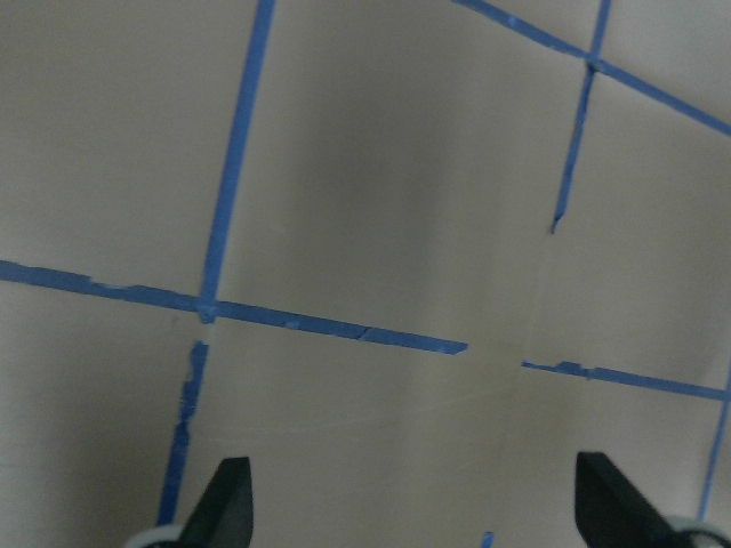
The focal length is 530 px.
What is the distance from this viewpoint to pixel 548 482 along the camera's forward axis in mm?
431

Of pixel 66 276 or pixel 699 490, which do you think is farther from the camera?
pixel 699 490

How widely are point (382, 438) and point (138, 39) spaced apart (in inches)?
11.33

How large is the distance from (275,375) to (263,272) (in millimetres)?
66

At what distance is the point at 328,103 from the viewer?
1.079 feet

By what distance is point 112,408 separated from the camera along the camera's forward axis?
11.81 inches

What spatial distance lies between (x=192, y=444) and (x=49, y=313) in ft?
0.362

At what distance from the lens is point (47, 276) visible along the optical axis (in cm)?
28.1

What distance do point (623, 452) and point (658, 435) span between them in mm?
43

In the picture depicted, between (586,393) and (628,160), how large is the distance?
193 millimetres

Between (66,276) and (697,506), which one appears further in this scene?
(697,506)

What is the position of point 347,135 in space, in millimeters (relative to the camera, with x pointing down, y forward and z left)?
(-89, 336, 13)

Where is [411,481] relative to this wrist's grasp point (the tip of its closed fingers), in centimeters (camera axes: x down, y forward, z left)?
(9.0, 22.1, -1.9)

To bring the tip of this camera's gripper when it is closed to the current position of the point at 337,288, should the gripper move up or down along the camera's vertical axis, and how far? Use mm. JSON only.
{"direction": "up", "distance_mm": 50}

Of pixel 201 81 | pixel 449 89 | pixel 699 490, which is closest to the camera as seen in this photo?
pixel 201 81

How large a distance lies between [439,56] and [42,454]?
340mm

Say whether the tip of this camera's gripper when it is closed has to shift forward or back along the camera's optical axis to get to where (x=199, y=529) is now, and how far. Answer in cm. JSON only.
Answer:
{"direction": "back", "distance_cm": 4.9}

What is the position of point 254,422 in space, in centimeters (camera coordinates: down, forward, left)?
(9.2, 33.3, 7.2)

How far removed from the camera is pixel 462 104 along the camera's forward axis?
14.37 inches

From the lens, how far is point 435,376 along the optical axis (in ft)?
1.245

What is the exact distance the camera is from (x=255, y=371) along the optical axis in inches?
12.96

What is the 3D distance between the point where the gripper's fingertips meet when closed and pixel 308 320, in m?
0.188

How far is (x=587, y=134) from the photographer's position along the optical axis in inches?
16.15

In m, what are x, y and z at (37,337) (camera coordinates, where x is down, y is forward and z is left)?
(0.033, 0.282, 0.177)

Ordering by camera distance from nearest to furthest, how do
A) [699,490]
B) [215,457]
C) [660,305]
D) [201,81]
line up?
[201,81], [215,457], [660,305], [699,490]

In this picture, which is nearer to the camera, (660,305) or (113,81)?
(113,81)

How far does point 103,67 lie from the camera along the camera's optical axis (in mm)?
280
